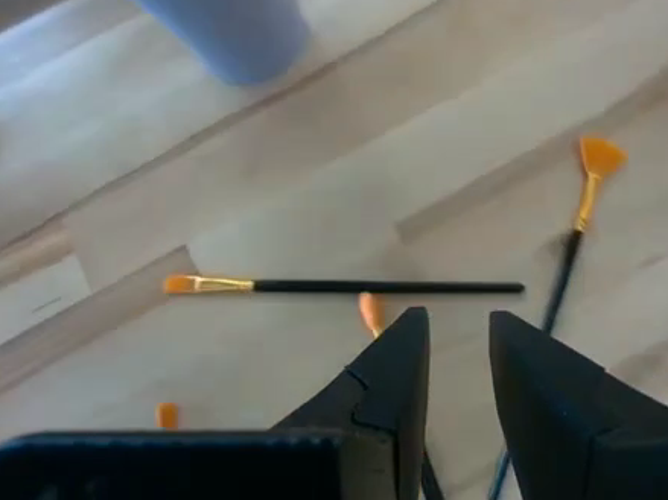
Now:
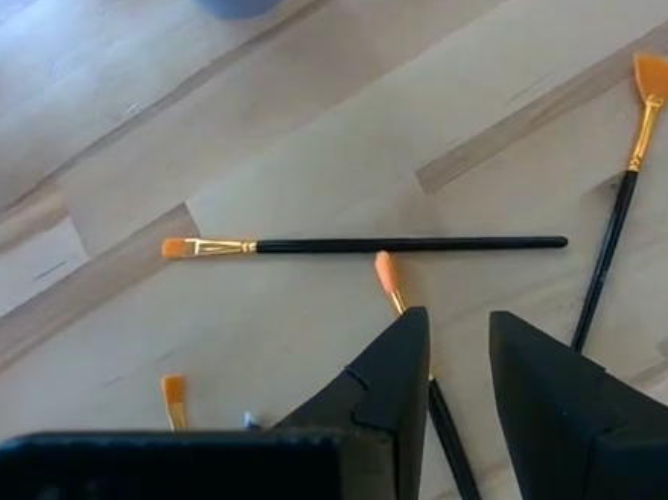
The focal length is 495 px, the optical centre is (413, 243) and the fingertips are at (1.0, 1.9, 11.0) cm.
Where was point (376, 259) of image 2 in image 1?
[360, 299]
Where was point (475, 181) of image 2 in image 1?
[446, 234]
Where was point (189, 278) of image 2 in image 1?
[187, 313]
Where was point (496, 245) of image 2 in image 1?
[463, 289]
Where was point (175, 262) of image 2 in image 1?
[175, 297]
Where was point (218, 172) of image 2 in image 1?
[219, 218]
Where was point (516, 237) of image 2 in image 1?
[480, 283]
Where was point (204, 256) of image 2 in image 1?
[203, 292]
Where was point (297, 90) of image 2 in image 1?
[295, 149]
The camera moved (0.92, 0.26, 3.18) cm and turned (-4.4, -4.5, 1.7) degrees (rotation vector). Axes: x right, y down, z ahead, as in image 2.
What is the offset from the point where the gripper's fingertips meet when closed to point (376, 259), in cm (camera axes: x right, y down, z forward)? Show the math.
Match in image 1: (360, 299)
Lens distortion: small
With the camera's turn undone = (360, 299) rotated by (4.4, 4.5, -1.7) degrees = (400, 262)
Disparity in x = 400 − 376 = 24 px
Pixels from centre = 400 − 413 = -13 px
Depth = (focal length × move right − pixels from centre × move ahead) / disparity = (495 × 0.92 − (-13) × 3.18) / 24 = (455.4 − (-41.34)) / 24 = 496.74 / 24 = 20.7 cm
Right of the camera = (x − centre x) × depth / focal length = (376 − 413) × 20.7 / 495 = -1.5 cm
Down from the camera = (y − centre y) × depth / focal length = (259 − 243) × 20.7 / 495 = 0.7 cm
Offset = (right, down, depth) − fingertips = (-1.5, 0.7, 20.7) − (1.0, 1.9, 11.0) = (-2.5, -1.2, 9.7) cm
Is that point where the fingertips would close? no
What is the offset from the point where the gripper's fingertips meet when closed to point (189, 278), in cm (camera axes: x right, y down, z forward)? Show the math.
Match in image 1: (187, 313)
Lens distortion: small
With the camera's turn undone = (187, 313) rotated by (4.4, 4.5, -1.7) degrees = (236, 279)
Disparity in x = 236 − 189 = 47 px
Pixels from centre = 236 − 413 = -177 px
Depth = (focal length × move right − pixels from centre × move ahead) / disparity = (495 × 0.92 − (-177) × 3.18) / 47 = (455.4 − (-562.86)) / 47 = 1018.26 / 47 = 21.7 cm
Right of the camera = (x − centre x) × depth / focal length = (189 − 413) × 21.7 / 495 = -9.8 cm
Down from the camera = (y − centre y) × depth / focal length = (278 − 243) × 21.7 / 495 = 1.5 cm
Offset = (right, down, depth) − fingertips = (-9.8, 1.5, 21.7) − (1.0, 1.9, 11.0) = (-10.8, -0.4, 10.7) cm
Is that point where the fingertips would close? no
